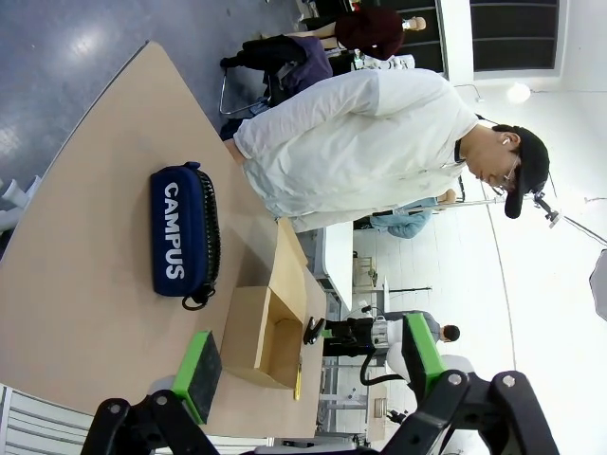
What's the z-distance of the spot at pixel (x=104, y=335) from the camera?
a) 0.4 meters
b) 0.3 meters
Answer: a)
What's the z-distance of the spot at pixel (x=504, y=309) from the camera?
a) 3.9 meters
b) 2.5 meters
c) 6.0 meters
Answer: a)
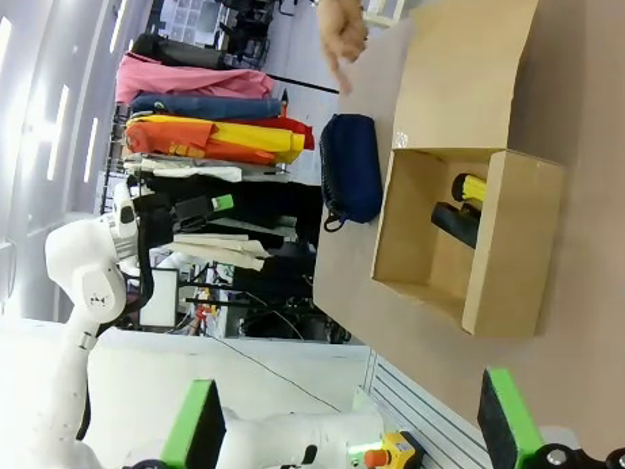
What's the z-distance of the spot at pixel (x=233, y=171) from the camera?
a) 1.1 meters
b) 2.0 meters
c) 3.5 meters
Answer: b)
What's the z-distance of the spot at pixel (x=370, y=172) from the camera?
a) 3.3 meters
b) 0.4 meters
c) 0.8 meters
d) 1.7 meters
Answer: c)
